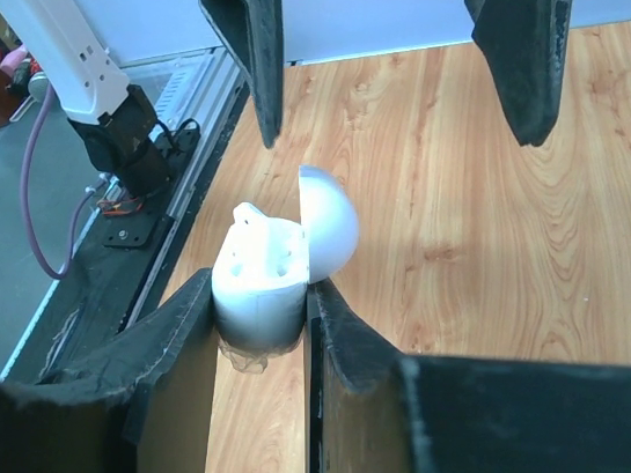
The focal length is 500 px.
Prompt: Can you tell how far pixel 170,117 is from the camera? Roughly is fine. Don't use digits.
Response: Seventy-three centimetres.

Prompt: How much distance separates the camera from pixel 364,160? Roughly is fine. Don't use digits.
Response: Fifty-seven centimetres.

Prompt: Which one is less deep in the scene, pixel 26,94 or pixel 227,17?
Response: Pixel 227,17.

Prompt: Depth to pixel 64,256, please. Roughly is fine. Don't use digits.
Response: Sixty-one centimetres.

Prompt: Next, the distance between pixel 170,117 and pixel 227,17. Roughly is fine. Don't use digits.
Response: Sixty centimetres.

